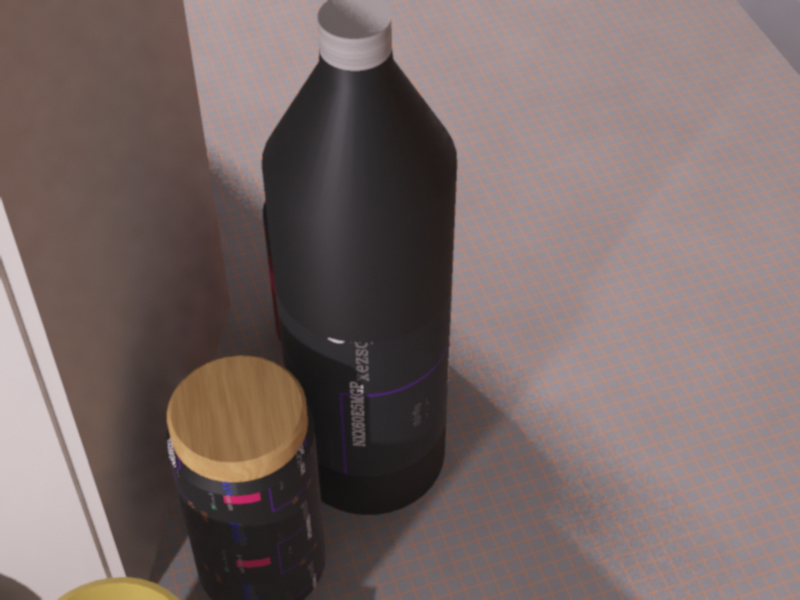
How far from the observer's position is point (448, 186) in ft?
1.879

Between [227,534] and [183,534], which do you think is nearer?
[227,534]

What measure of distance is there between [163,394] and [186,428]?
106 mm

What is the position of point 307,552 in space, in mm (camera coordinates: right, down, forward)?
(-47, 129, 664)

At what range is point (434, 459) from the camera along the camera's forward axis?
2.385ft

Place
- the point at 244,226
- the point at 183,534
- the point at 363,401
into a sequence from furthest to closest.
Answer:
the point at 244,226 → the point at 183,534 → the point at 363,401

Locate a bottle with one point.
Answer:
(365, 262)

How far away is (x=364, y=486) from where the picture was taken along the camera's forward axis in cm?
71.1

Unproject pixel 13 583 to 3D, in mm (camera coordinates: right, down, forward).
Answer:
(-201, 148, 679)

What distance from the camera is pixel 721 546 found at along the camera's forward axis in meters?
0.720

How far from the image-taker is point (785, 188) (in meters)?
0.902

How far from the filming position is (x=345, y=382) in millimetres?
641

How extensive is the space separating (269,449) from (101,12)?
0.667 feet

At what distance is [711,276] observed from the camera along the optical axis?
84.9 cm

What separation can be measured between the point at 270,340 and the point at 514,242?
0.178 m

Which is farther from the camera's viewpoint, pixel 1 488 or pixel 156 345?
pixel 156 345

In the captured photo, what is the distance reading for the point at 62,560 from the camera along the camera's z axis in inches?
25.64

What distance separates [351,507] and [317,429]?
0.224 feet
